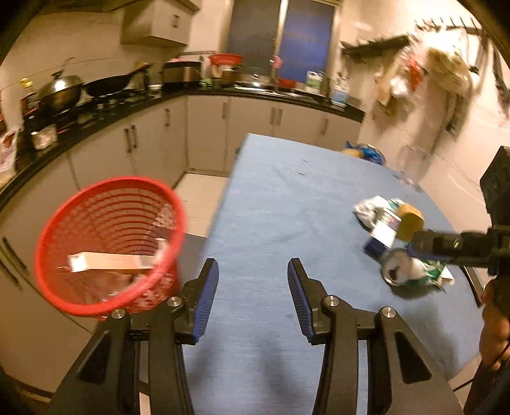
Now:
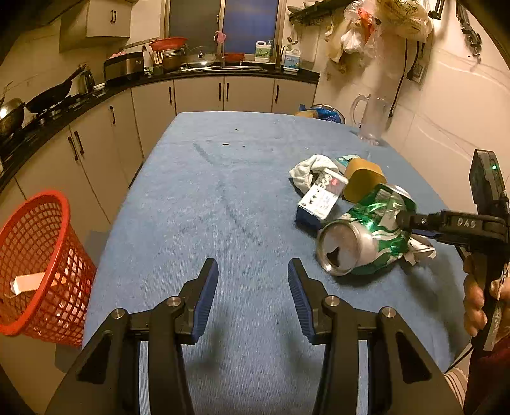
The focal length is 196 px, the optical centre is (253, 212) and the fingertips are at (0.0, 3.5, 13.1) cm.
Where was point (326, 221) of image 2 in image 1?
[390, 248]
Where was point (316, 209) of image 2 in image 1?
[383, 239]
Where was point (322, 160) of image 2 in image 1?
[381, 201]
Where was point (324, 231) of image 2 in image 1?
[389, 255]
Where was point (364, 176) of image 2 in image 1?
[411, 218]
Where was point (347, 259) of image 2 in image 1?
[402, 275]
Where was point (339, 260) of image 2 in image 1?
[396, 275]
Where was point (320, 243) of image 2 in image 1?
[384, 263]
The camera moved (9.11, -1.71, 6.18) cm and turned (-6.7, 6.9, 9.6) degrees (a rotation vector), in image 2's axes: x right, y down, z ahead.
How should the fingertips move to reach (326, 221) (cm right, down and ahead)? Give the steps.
Match in image 1: (390, 248)
Lens distortion: too large to triangulate
Depth by eye ≈ 22.8 cm
Right of the camera ≈ 8.9 cm
Down from the camera ≈ 1.1 cm
Offset = (right, down, depth) − fingertips = (8.9, 1.1, 22.8) − (0.0, 3.5, 13.1) = (8.9, -2.4, 9.7) cm
Would the fingertips close on that exact spot? no
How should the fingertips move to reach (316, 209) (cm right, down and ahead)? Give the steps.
Match in image 1: (383, 239)
Lens distortion: too large to triangulate
Depth by eye ≈ 21.0 cm
Right of the camera ≈ 7.0 cm
Down from the camera ≈ -0.4 cm
Offset = (right, down, depth) − fingertips = (7.0, -0.4, 21.0) − (0.0, 3.5, 13.1) = (7.0, -3.9, 7.9) cm
Would the fingertips close on that exact spot? no
